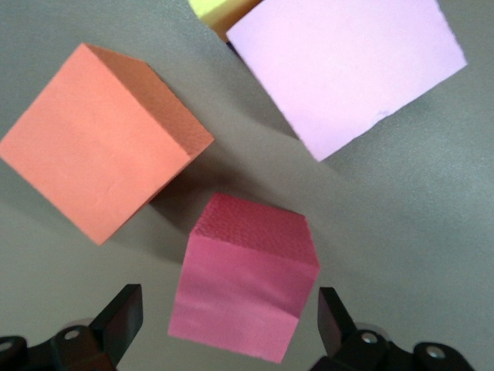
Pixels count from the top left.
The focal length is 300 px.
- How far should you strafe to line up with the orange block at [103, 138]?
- 0.049m to the left
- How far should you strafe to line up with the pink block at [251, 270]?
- 0.011m to the right
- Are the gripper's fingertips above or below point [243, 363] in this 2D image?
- above
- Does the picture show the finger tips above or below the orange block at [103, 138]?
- below
